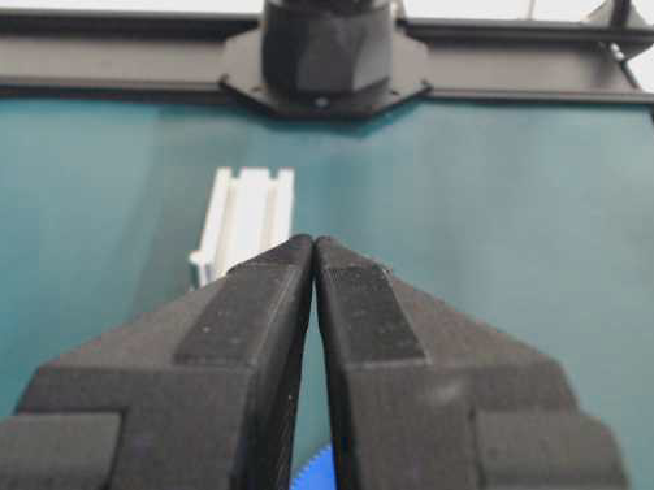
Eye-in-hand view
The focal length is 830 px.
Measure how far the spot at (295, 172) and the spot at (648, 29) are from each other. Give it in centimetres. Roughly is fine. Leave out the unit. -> 54
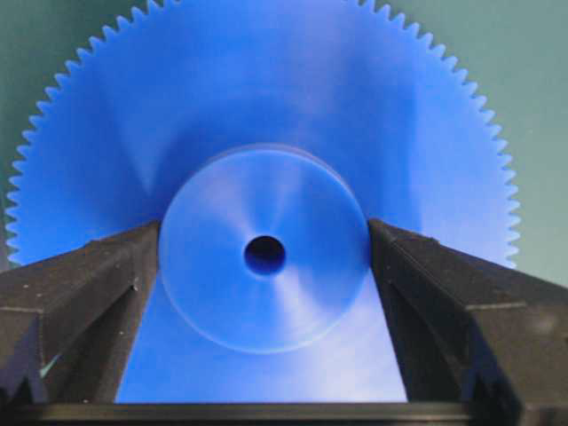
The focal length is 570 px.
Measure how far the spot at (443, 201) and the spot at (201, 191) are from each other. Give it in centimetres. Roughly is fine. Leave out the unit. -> 7
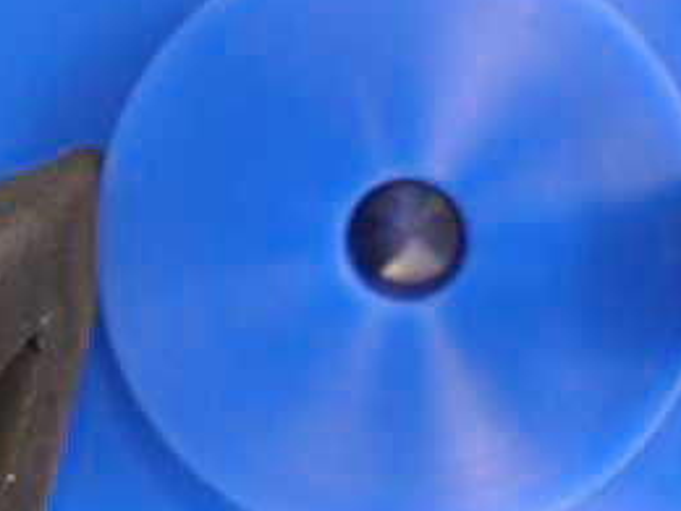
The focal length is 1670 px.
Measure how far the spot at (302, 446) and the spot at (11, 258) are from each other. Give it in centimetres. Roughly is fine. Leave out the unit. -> 4
